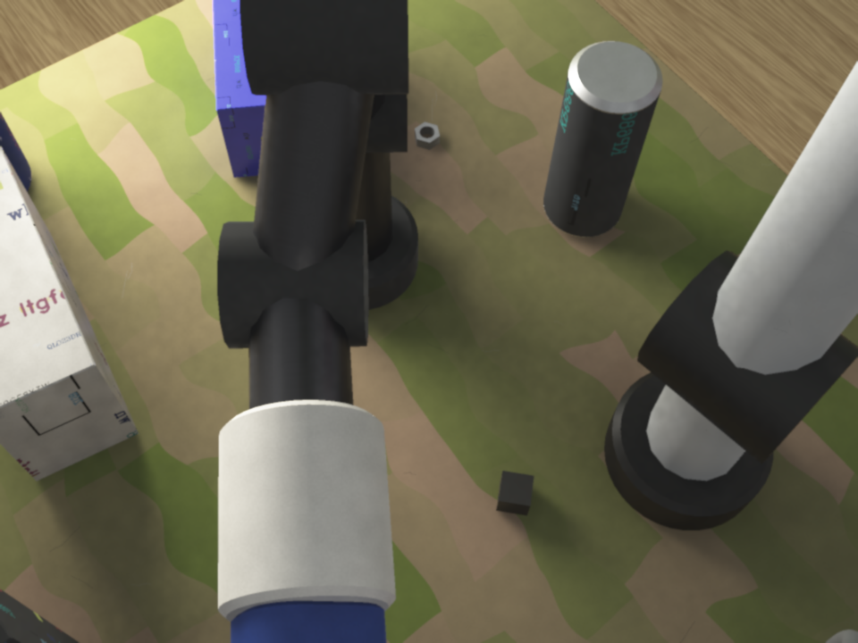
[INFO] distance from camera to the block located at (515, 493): 57.4 cm
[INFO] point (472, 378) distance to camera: 62.7 cm
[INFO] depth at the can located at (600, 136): 58.1 cm
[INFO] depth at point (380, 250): 62.2 cm
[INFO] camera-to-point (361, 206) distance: 57.2 cm
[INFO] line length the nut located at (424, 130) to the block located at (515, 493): 27.4 cm
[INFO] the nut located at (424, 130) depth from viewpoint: 71.2 cm
